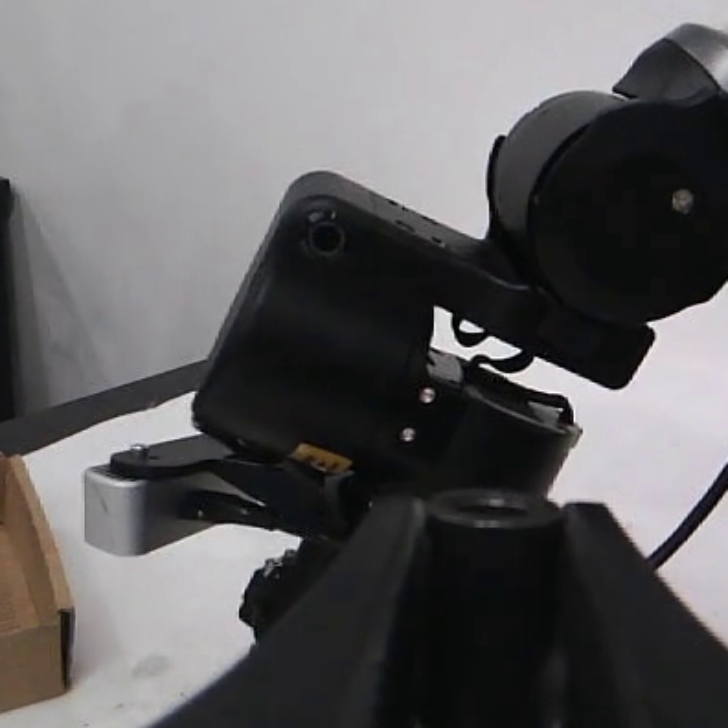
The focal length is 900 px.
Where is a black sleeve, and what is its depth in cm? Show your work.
Position in the image: (478, 633)
Endpoints: (425, 642), (556, 649)
Size in pixels = √((556 - 425)² + (649 - 642)²) = 131 px
Physical size ≈ 1.5 cm
Distance = focal length × physical size / size in pixels = 900 × 1.5 / 131 = 10.3 cm
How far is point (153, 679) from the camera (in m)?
0.40
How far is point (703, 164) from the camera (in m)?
0.25
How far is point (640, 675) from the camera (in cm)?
7.8
